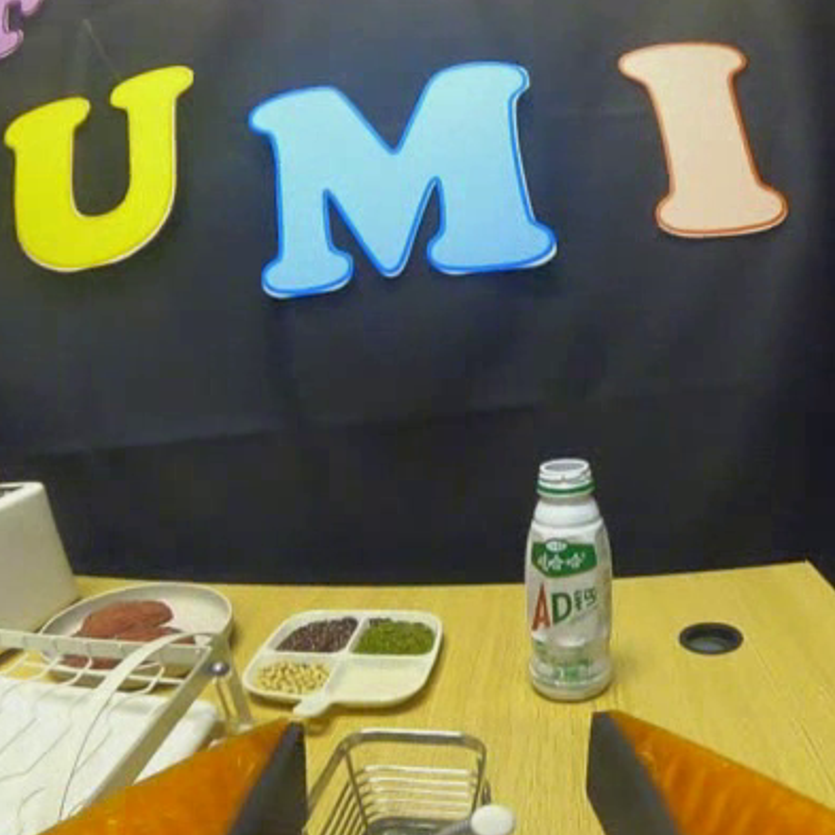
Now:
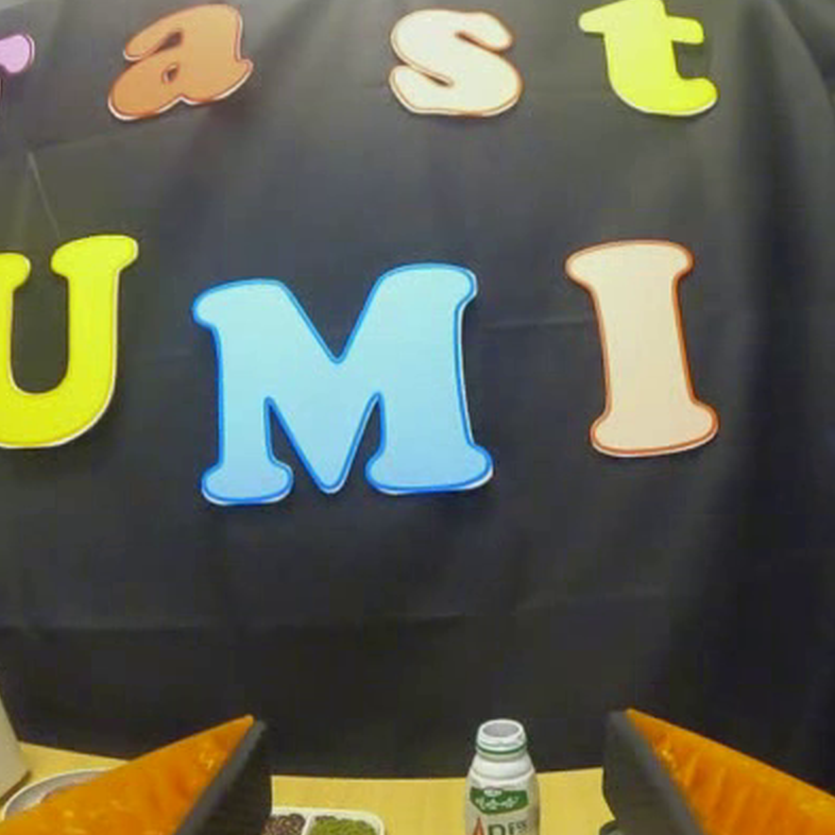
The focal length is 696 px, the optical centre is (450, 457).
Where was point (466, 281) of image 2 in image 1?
[518, 75]
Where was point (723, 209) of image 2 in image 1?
[772, 21]
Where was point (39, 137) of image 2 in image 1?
[91, 3]
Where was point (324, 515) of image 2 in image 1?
[386, 302]
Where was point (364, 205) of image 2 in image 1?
[411, 21]
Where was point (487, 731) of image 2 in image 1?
[549, 468]
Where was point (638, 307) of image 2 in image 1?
[695, 100]
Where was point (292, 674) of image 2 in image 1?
[357, 472]
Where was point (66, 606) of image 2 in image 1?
[130, 423]
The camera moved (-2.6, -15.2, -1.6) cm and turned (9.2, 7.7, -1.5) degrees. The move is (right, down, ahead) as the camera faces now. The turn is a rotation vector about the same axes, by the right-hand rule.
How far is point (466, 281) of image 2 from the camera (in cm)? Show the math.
In image 1: (518, 75)
Lens distortion: too large to triangulate
Depth ≈ 80.2 cm
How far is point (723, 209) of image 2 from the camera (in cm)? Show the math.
In image 1: (772, 21)
Lens distortion: too large to triangulate
Depth ≈ 81.4 cm
